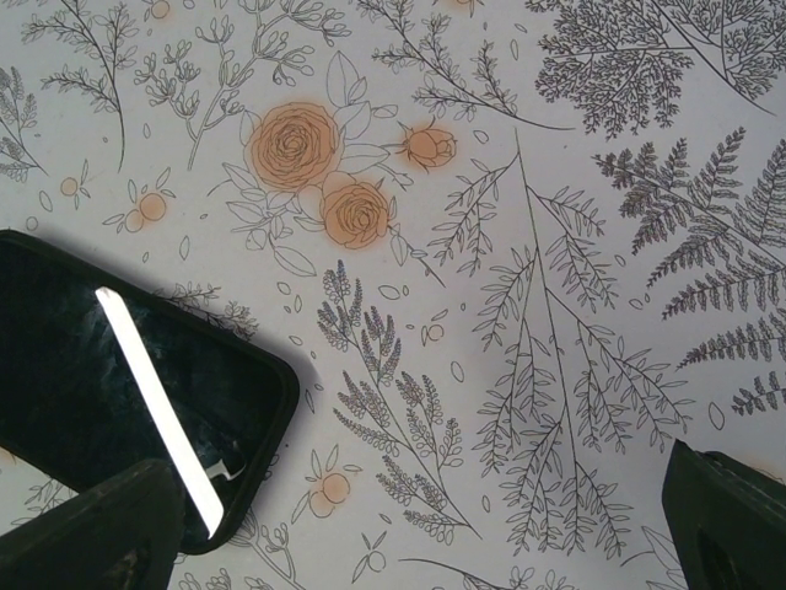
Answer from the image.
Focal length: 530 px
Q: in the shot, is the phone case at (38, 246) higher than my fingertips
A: Yes.
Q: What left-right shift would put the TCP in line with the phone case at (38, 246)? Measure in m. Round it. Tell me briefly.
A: For the phone case at (38, 246): 0.16 metres left.
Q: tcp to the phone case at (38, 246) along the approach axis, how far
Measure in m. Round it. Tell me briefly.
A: Around 0.13 metres forward.
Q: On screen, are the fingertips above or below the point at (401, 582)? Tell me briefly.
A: The fingertips appear above the point at (401, 582) in the shot.
